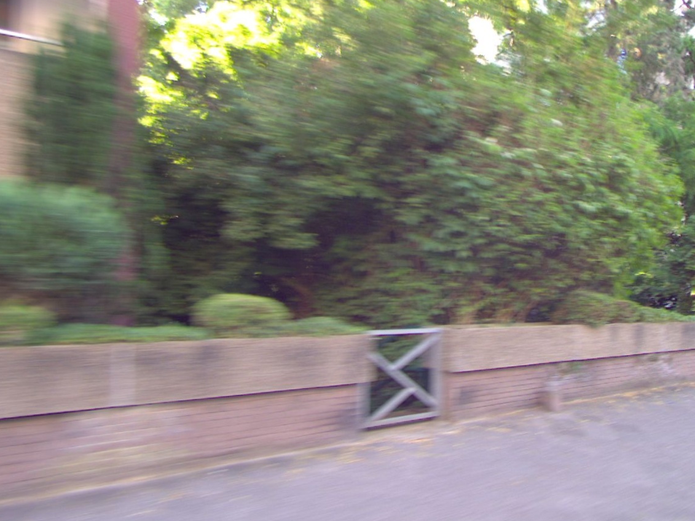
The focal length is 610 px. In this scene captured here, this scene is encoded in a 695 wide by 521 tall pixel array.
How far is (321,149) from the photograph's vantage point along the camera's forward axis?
574cm

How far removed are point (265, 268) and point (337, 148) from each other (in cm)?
203

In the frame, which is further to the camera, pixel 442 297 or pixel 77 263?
pixel 442 297

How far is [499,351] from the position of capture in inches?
243

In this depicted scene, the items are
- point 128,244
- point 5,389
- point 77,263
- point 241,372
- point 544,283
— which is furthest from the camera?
point 544,283

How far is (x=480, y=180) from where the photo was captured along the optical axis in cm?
588

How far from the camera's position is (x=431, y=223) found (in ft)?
20.5

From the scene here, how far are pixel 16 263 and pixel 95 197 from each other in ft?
3.40

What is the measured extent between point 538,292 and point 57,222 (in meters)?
5.03

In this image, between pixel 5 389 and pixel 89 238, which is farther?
pixel 89 238

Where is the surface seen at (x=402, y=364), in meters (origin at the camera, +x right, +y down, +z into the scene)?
(0.61, 1.10, 6.68)

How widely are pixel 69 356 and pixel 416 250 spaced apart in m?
3.57

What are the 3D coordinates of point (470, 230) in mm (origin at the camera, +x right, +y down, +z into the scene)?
(1241, -292, 6065)

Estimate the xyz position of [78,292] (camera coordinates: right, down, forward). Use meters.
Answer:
(-2.09, 0.25, 5.09)

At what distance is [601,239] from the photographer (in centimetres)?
670

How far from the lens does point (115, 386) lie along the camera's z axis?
413cm

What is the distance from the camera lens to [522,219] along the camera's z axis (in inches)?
242

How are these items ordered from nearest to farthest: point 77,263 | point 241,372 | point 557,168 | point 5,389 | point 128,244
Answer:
point 5,389, point 77,263, point 241,372, point 128,244, point 557,168

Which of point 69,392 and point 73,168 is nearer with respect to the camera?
point 69,392

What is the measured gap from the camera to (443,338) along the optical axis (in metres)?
5.95

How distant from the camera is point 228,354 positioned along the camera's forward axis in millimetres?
4549

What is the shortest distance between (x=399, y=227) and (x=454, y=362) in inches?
75.2

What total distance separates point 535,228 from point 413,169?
1.46 meters
